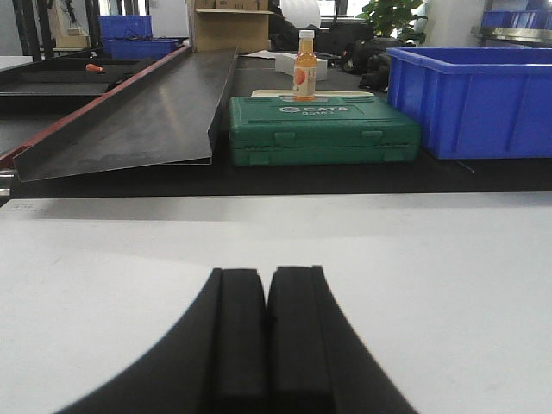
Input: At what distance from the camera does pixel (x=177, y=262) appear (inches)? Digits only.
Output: 21.3
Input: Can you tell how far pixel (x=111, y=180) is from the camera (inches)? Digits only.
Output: 29.7
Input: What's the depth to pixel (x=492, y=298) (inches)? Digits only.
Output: 18.9
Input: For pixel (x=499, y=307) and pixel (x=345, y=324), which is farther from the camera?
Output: pixel (x=499, y=307)
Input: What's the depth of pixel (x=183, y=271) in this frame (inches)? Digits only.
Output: 20.6
